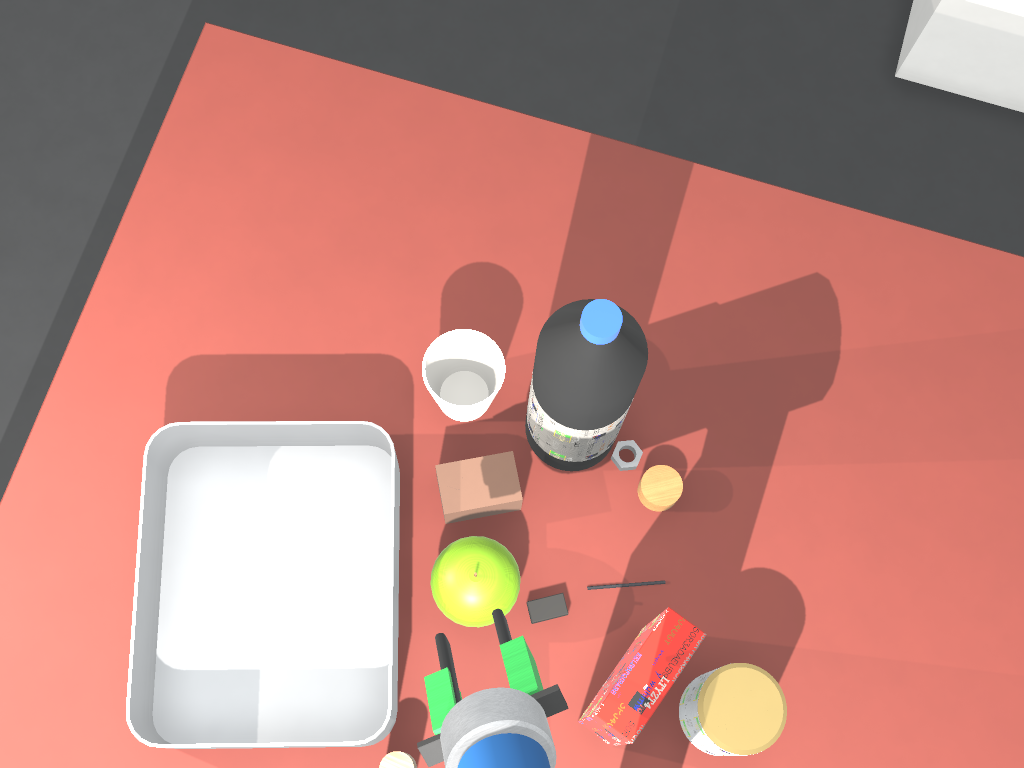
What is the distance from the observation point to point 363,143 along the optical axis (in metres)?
1.312

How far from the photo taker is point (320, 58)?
4.390 ft

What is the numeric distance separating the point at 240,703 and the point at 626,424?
43.9 centimetres

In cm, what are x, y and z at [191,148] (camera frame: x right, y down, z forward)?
(-32.5, -23.9, 130.5)

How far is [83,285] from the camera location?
6.718ft

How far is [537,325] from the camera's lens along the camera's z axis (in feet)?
4.137

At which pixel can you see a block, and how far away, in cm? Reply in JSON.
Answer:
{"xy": [547, 608], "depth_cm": 116.9}

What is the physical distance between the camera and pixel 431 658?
3.829ft

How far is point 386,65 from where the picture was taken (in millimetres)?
2175

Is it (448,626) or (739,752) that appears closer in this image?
(739,752)

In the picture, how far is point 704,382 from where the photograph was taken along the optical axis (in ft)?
4.099

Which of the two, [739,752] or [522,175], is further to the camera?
[522,175]

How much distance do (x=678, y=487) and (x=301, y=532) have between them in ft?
1.156

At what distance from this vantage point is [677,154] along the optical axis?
214.3 cm

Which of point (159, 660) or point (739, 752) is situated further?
point (159, 660)

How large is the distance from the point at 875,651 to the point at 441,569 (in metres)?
0.408

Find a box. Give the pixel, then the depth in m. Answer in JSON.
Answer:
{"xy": [642, 678], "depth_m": 1.004}

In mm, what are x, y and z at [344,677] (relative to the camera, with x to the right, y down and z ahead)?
(-151, 264, 1157)

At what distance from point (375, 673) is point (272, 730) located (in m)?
0.103
